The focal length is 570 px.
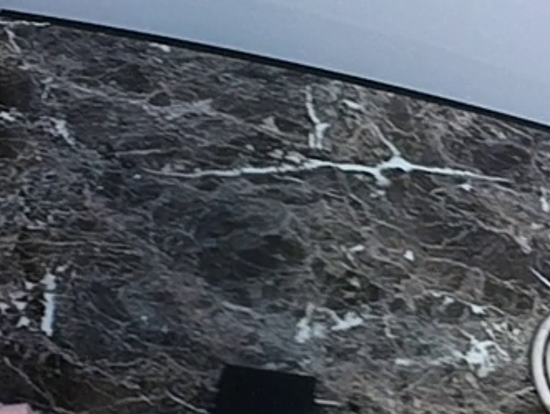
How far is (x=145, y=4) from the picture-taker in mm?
466

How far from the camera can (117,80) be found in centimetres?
42.3

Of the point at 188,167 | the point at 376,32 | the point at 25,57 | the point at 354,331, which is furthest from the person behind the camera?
the point at 376,32

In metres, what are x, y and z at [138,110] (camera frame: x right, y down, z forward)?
(-0.101, -0.070, 0.408)

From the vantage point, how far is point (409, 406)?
31.4cm

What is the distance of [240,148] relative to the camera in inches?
16.08

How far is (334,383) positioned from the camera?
31.5 cm

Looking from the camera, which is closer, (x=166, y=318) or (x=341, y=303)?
(x=166, y=318)

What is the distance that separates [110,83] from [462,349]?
317mm

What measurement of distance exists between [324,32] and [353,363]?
28.8cm

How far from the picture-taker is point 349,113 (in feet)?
1.499

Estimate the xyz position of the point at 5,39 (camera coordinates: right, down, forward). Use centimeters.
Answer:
(-22.5, -13.5, 42.4)

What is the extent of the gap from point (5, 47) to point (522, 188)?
17.55 inches

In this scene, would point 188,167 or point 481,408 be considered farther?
point 188,167

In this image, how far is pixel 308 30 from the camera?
0.479 meters

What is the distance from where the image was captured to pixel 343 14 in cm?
46.3

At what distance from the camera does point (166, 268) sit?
337 mm

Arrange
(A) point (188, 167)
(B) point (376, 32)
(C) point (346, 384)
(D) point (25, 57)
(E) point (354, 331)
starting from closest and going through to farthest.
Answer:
(C) point (346, 384) → (E) point (354, 331) → (A) point (188, 167) → (D) point (25, 57) → (B) point (376, 32)

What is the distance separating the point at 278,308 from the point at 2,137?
222 mm

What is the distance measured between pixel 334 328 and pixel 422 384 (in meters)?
0.064

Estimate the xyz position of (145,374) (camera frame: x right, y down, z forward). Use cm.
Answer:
(-7.0, 9.1, 29.4)

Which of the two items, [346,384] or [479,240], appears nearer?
[346,384]

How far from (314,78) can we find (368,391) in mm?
269
